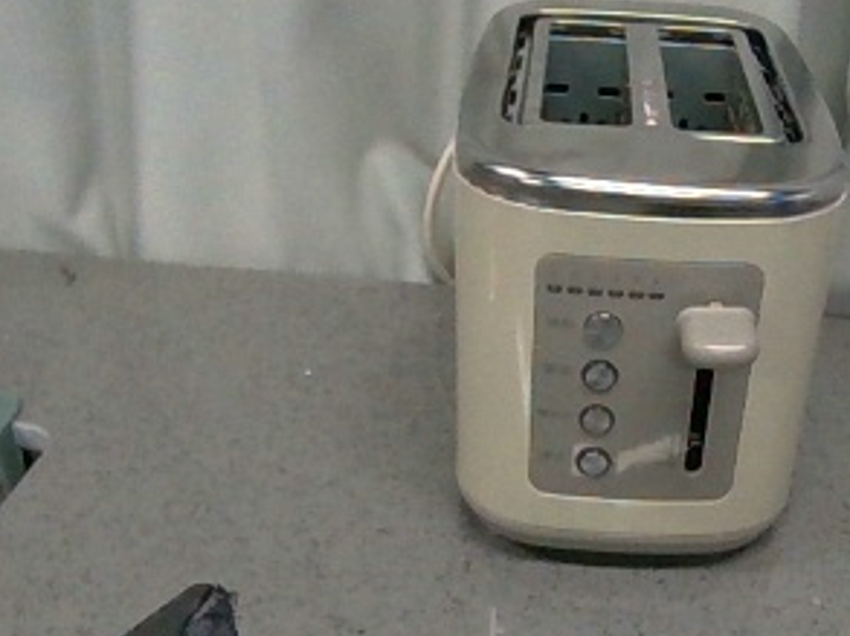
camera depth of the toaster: 41.1 centimeters
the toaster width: 14.0 centimeters
